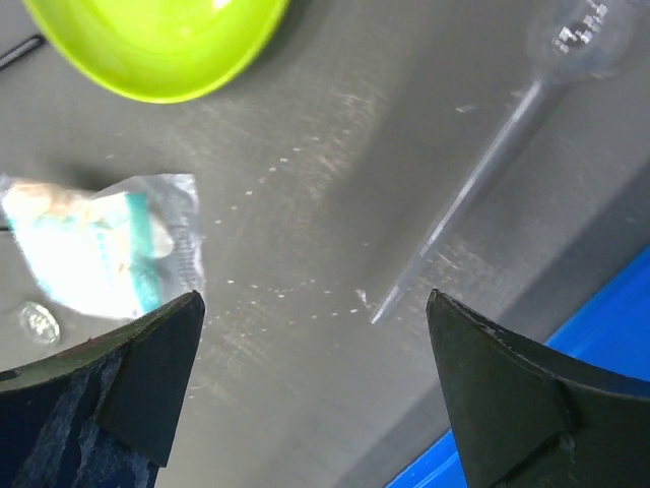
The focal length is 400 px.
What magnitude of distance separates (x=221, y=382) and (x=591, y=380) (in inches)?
9.87

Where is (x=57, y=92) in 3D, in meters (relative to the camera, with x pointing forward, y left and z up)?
(0.227, 0.154, 0.090)

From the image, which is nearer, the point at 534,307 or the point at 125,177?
the point at 534,307

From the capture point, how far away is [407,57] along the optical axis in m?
0.17

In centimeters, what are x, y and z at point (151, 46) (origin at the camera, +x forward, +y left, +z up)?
(19.1, 8.4, 9.7)

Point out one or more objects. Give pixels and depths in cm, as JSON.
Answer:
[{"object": "rod", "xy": [477, 184], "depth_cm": 17.9}]

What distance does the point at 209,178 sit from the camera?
21.9 cm

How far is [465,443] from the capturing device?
0.11 m

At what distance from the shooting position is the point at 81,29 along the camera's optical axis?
0.639 ft

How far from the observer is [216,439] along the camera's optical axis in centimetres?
30.6

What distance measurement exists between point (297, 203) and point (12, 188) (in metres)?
0.16

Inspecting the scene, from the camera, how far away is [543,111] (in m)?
0.16

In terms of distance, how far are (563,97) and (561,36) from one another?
0.87 inches

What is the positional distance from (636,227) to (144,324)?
19.2cm

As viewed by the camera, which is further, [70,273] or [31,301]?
[31,301]

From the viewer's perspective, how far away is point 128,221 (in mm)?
216

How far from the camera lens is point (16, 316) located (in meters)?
0.32

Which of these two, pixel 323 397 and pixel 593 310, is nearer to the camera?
pixel 593 310
